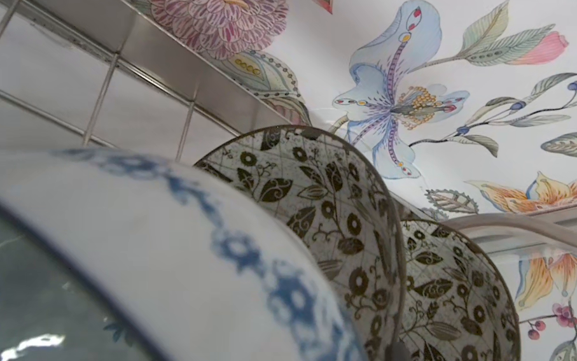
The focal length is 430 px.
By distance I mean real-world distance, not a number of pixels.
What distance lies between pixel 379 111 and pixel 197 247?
325 millimetres

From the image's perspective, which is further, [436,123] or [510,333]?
[436,123]

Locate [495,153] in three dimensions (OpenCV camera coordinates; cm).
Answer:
(21.7, -2.6, 41.6)

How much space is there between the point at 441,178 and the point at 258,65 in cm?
26.7

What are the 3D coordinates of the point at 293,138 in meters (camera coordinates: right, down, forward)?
(0.003, -0.018, 0.184)

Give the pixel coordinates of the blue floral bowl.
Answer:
[132, 323]

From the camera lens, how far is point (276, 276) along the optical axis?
68mm

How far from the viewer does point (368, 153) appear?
416mm

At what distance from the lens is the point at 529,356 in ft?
1.667

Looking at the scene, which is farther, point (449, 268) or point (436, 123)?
point (436, 123)

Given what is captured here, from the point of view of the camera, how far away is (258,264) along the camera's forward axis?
0.068m

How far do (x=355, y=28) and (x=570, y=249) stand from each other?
19.2 cm

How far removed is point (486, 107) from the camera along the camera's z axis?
1.149 ft

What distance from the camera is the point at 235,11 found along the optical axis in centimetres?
27.2

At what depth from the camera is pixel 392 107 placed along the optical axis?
0.363 metres

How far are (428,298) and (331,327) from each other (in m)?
0.227

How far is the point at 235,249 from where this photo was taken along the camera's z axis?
0.222ft

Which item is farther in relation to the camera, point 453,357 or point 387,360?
point 453,357
